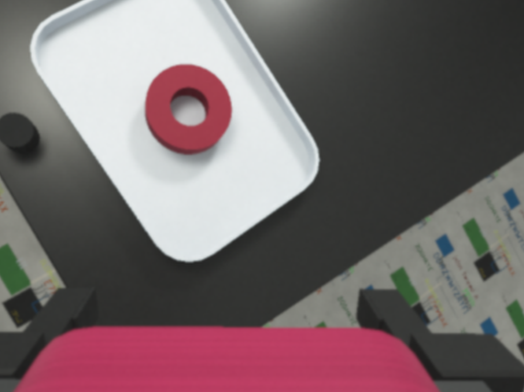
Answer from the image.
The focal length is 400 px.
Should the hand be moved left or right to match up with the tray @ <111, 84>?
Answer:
left
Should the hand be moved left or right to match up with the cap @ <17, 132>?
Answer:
left
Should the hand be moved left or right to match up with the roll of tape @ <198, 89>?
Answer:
left
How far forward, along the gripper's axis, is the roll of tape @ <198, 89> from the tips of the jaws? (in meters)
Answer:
0.223
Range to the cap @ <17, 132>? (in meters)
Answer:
0.300
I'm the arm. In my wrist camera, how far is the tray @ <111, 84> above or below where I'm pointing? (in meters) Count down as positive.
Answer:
-0.070
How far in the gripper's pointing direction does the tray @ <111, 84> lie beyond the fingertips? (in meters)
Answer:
0.228
